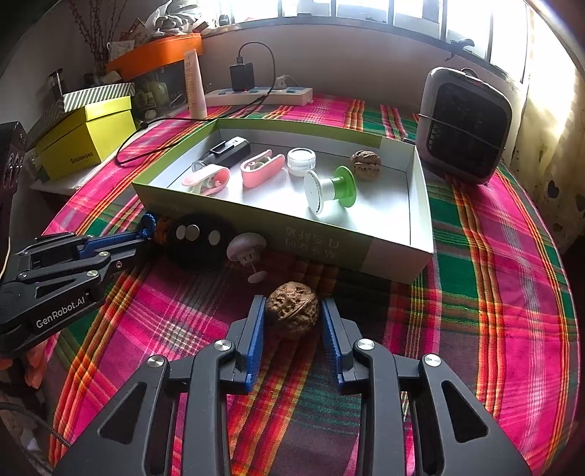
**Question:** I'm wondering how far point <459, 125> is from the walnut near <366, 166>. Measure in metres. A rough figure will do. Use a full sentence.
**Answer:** In the real scene, the walnut near <366, 166> and point <459, 125> are separated by 0.14 metres, point to point.

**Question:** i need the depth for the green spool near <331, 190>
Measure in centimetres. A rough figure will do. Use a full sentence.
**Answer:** The distance from the camera to the green spool near <331, 190> is 16 centimetres.

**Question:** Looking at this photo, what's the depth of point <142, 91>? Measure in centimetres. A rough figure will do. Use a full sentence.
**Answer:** From where the picture was taken, point <142, 91> is about 39 centimetres away.

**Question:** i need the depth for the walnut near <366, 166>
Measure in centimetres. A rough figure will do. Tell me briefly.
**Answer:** The walnut near <366, 166> sits 19 centimetres from the camera.

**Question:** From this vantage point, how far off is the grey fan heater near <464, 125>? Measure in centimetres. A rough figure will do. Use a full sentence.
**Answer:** In camera coordinates, the grey fan heater near <464, 125> has a depth of 17 centimetres.

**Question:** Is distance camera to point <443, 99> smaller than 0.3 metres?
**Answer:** Yes.

